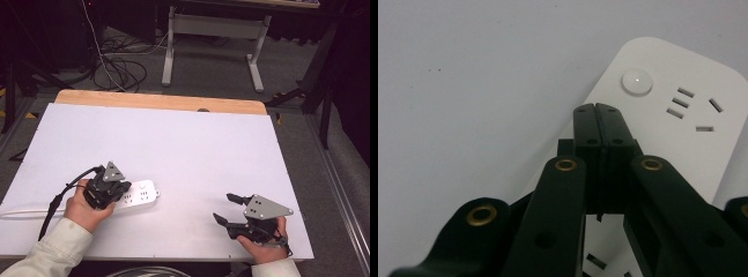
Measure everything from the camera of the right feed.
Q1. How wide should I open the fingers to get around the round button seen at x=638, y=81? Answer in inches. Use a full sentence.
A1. The breadth of the round button seen at x=638, y=81 is about 0.6 in.

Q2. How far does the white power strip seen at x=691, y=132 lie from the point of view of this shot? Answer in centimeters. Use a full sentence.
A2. The white power strip seen at x=691, y=132 is at a depth of 11.3 cm.

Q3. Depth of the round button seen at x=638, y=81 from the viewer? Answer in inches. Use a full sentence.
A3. The camera is separated from the round button seen at x=638, y=81 by 4.8 in.

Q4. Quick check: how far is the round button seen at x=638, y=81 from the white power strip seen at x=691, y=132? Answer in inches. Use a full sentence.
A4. As the crow flies, the round button seen at x=638, y=81 to the white power strip seen at x=691, y=132 is 1.4 in.

